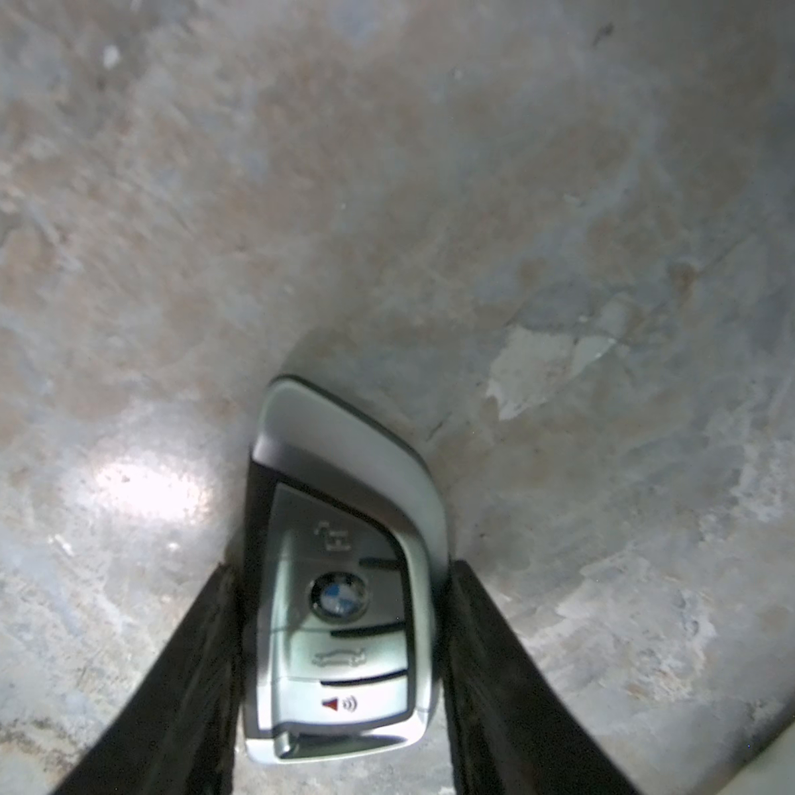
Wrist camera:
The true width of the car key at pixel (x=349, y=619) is 1.6 inches.
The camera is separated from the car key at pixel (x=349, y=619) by 3.4 inches.
